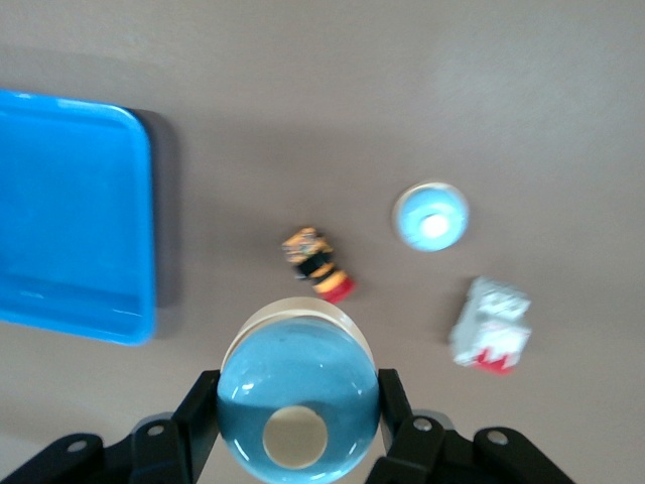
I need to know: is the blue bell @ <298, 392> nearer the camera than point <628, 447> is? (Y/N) Y
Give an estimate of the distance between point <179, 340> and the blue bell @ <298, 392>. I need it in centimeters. 38.9
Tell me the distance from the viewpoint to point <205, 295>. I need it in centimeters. 44.3
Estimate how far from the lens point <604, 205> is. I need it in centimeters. 34.8
